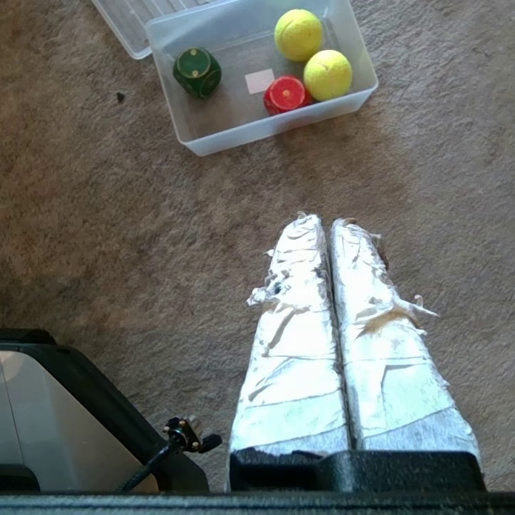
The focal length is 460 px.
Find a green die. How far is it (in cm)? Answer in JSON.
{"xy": [197, 71], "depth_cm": 60.6}
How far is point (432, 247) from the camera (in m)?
0.638
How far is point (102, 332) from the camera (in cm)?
62.1
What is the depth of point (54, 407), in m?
0.371
